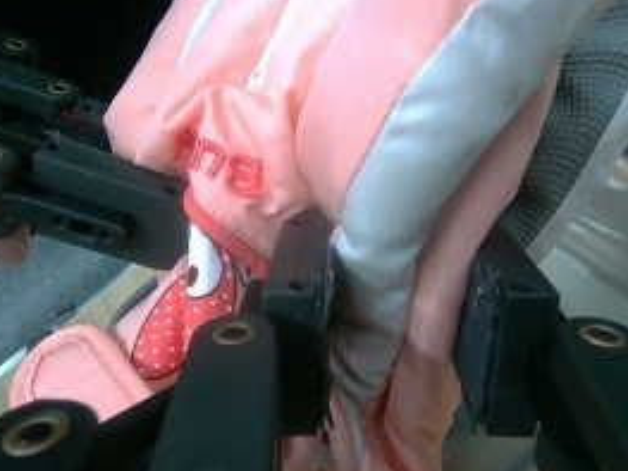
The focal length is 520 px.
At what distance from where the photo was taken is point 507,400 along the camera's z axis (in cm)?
7.7

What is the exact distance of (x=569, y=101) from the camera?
0.345 ft

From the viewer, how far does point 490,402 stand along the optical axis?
7.7cm

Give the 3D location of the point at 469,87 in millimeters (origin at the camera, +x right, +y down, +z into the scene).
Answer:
(21, -20, 68)

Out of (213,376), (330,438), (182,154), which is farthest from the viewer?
(182,154)

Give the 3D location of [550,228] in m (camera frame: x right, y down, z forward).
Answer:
(0.050, -0.002, 0.108)

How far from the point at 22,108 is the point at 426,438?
0.133m

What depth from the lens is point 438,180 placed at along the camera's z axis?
0.074m

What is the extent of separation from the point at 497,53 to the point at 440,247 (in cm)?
3.2

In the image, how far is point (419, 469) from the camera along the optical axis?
0.102 meters

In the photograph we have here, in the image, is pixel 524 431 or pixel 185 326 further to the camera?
pixel 185 326

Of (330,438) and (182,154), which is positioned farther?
(182,154)

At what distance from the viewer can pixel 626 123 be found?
0.326ft

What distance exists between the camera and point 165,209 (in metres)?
0.100

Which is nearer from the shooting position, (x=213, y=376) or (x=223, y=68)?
(x=213, y=376)

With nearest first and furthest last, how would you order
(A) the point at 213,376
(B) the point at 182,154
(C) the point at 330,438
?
(A) the point at 213,376
(C) the point at 330,438
(B) the point at 182,154

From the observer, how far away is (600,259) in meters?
0.292

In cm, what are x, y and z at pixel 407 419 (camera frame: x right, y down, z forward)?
(1.7, 3.4, 9.5)

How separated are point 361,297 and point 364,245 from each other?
0.011 metres

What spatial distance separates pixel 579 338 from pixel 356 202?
3.6 cm

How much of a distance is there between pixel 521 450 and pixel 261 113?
23.4cm

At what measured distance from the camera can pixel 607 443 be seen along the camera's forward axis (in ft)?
0.169

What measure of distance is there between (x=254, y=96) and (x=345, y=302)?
4.5cm
